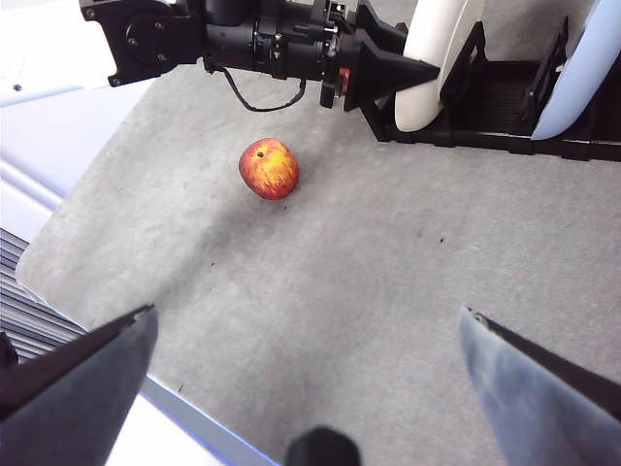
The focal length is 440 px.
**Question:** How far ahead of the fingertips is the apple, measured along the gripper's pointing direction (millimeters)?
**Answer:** 410

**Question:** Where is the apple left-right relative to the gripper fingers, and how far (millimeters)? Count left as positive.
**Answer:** 60

